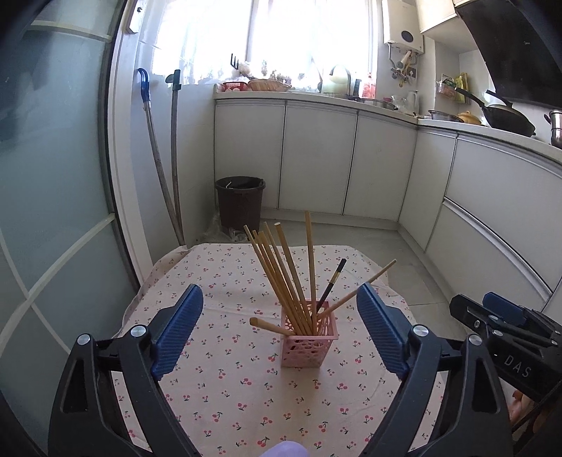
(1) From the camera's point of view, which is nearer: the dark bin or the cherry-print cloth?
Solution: the cherry-print cloth
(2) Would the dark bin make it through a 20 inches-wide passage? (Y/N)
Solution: Y
